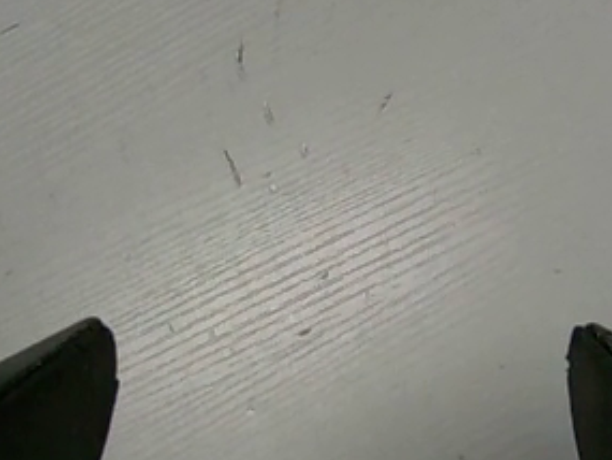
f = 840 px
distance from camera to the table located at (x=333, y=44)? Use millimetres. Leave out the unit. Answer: 327
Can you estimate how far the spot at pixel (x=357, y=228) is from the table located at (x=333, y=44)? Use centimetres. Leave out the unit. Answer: 7.3
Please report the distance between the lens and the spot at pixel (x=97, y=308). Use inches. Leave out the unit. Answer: 12.9
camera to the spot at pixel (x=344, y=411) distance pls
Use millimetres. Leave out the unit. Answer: 306
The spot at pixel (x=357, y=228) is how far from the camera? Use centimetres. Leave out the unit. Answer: 31.5
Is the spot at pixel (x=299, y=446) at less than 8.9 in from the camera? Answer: No.
